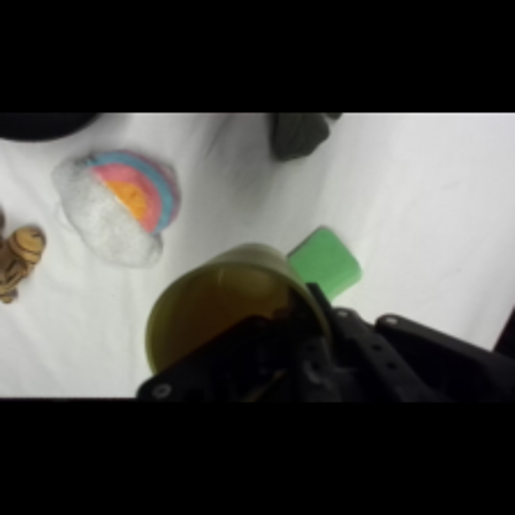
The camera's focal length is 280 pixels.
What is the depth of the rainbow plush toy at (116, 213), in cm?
27.3
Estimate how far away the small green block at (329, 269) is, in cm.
36.7
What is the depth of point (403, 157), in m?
0.359
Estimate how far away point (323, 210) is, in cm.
36.4
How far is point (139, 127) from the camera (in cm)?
29.5
